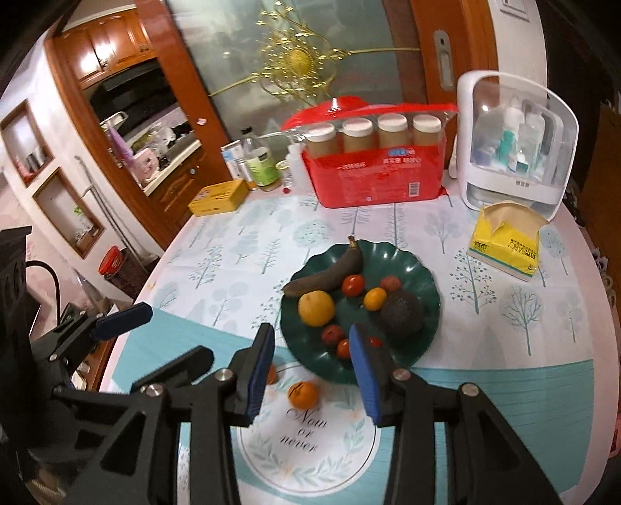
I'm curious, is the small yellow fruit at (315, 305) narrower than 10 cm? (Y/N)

Y

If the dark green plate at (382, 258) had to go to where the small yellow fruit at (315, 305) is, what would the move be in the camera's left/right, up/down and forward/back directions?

11.3 cm left, then 6.7 cm down, then 6.4 cm back

